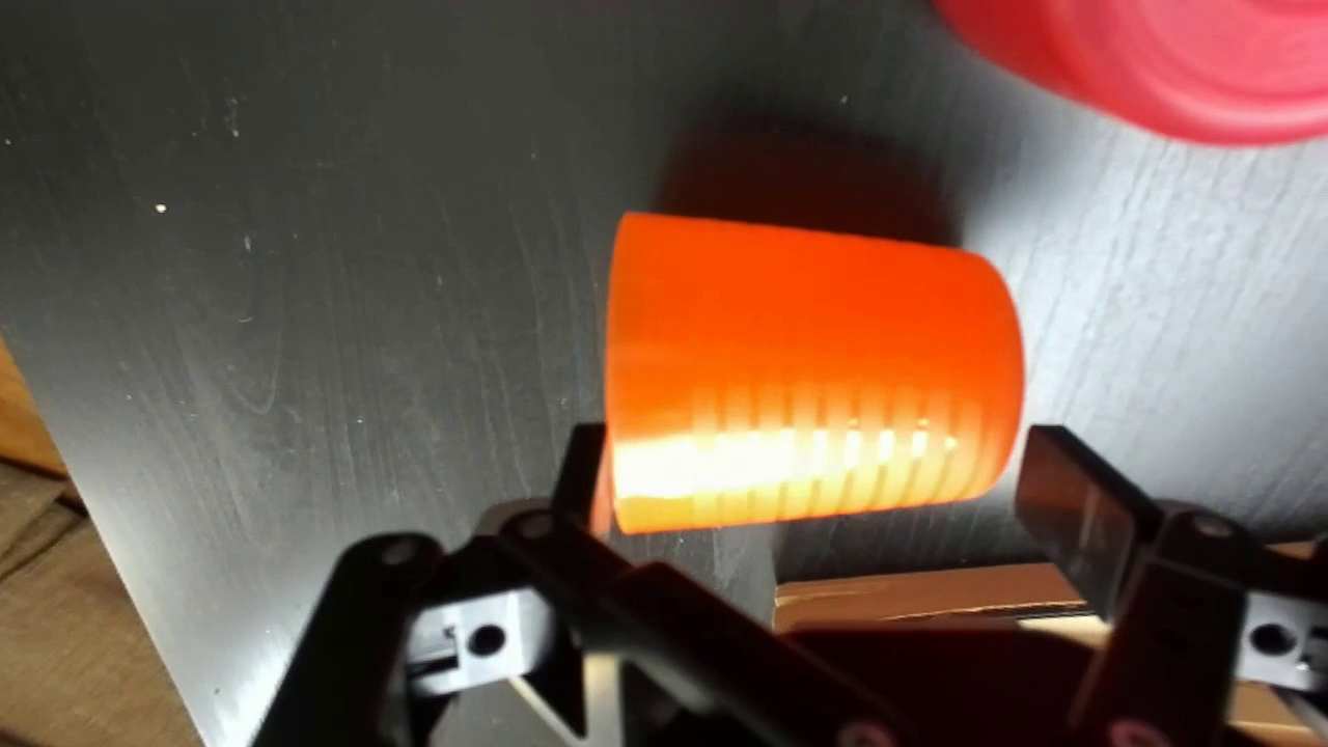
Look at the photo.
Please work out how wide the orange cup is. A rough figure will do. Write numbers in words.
three inches
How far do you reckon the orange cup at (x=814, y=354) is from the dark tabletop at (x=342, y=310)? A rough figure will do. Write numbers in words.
seven inches
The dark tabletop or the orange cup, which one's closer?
the orange cup
